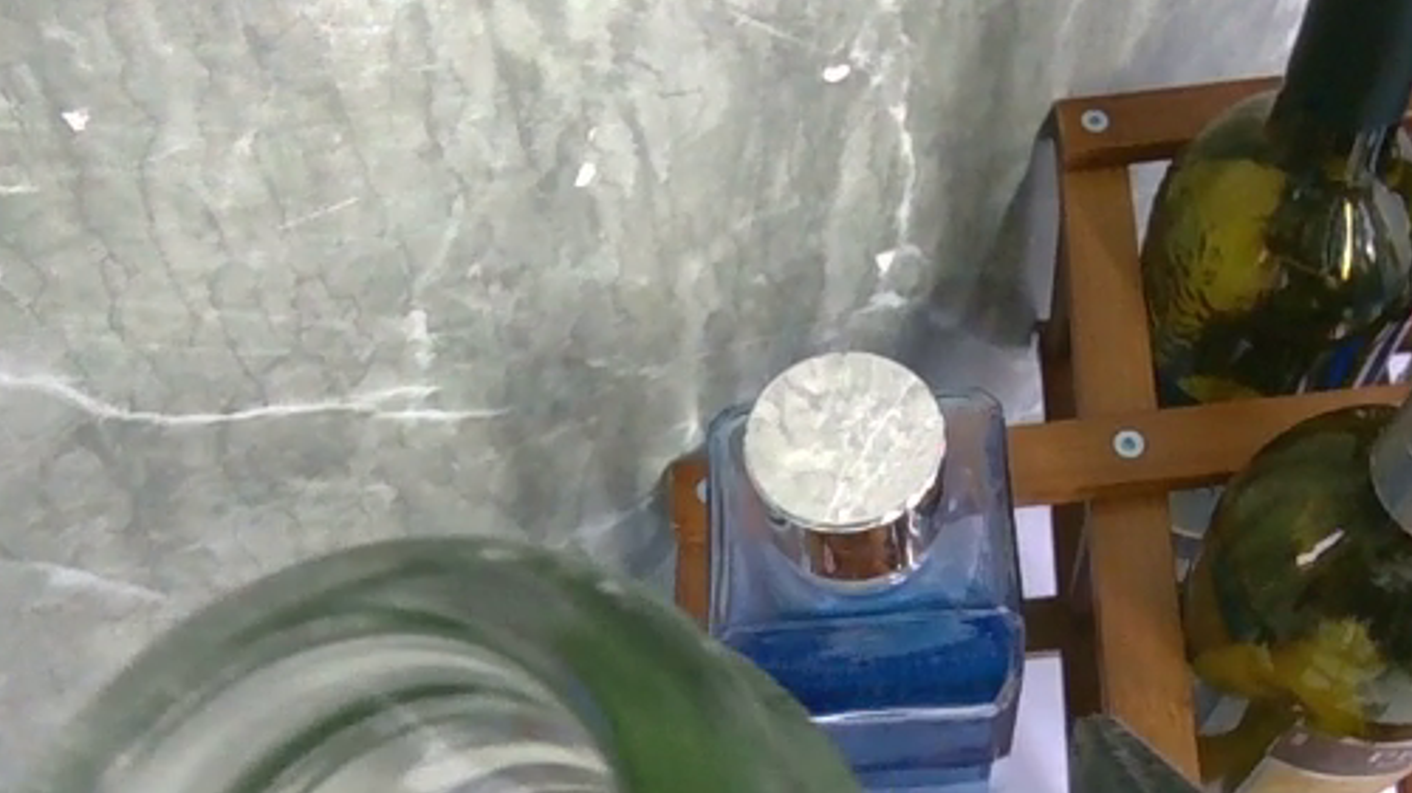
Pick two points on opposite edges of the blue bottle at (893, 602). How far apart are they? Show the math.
Physical size: about 5.9 cm
Opposite edges: (710, 602), (1020, 602)
Size in the image = 1020 - 710 = 310 px
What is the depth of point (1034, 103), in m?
0.34
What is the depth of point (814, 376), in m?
0.21
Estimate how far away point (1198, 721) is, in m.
0.28
